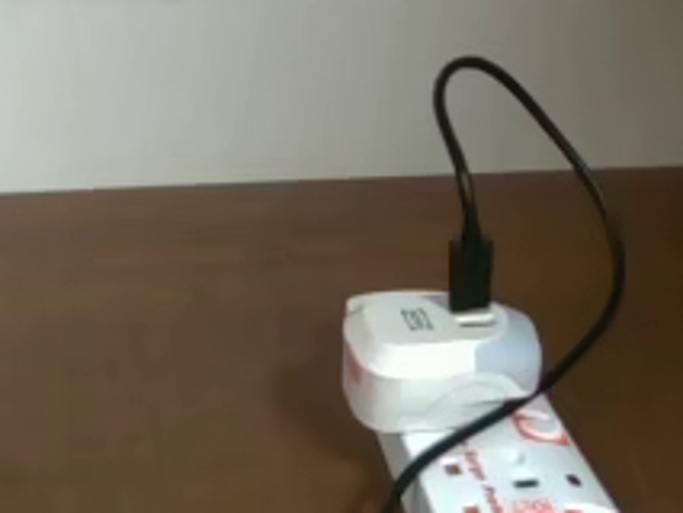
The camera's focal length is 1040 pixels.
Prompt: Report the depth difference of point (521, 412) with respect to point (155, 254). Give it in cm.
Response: -15.3

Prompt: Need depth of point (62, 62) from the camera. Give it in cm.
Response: 57.7

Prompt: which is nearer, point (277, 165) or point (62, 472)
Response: point (62, 472)

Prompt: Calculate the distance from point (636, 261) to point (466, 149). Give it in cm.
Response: 13.8

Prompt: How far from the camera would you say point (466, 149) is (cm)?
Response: 66.0

